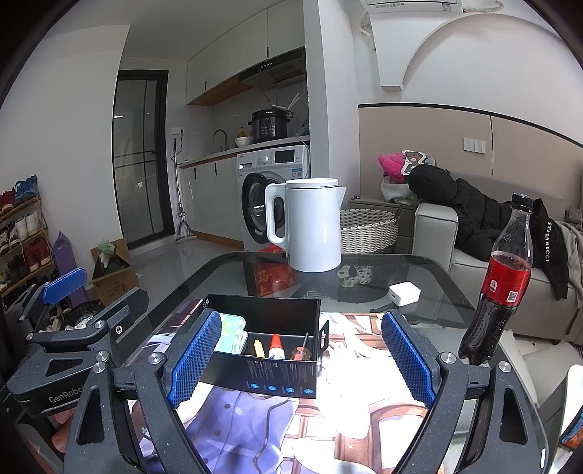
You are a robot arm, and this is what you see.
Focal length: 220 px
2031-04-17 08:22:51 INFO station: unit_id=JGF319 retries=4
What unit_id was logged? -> The logged unit_id is JGF319.
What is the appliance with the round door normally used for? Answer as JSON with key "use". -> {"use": "washing clothes"}
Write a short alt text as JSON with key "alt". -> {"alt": "A gripper with blue pads faces a table holding a white jug-like kettle, a black box and a cola bottle in a home interior."}
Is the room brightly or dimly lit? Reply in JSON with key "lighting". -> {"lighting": "bright"}
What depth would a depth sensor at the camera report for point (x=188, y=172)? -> ~214.2 cm
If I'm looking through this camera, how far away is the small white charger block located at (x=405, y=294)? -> ~39.9 cm
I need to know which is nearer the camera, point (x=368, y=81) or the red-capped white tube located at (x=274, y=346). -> the red-capped white tube located at (x=274, y=346)
